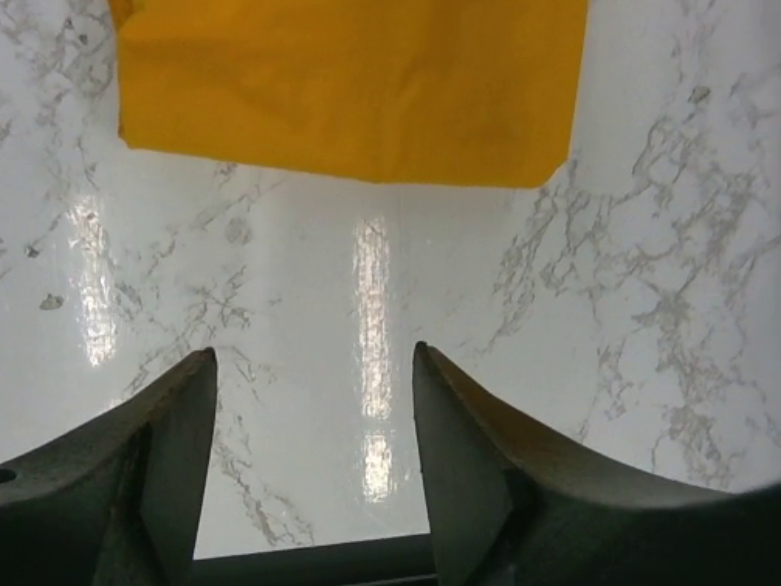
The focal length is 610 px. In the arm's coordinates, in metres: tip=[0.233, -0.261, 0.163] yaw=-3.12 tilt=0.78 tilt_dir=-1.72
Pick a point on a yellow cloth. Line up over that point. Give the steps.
Yellow cloth: pixel (374, 47)
Going straight down, the gripper lands at: (265, 294)
Gap right in the image ≈ 0.045 m
Gap up in the image ≈ 0.108 m
Image right, in the arm's axes = (cos(yaw), sin(yaw)) = (cos(-3.12), sin(-3.12)) = (-1.000, -0.022)
Image up, in the arm's axes = (-sin(yaw), cos(yaw)) = (0.022, -1.000)
Move = gap right × image right + gap up × image up = 0.045 × (-1.000, -0.022) + 0.108 × (0.022, -1.000) = (-0.043, -0.109) m
New position = tip + move = (0.233, -0.261) + (-0.043, -0.109) = (0.190, -0.370) m
Distance to move = √((-0.043)² + (-0.109)²) = 0.117 m
Lined up before the move (within 0.02 m)? 0.117 ≥ 0.02, so no
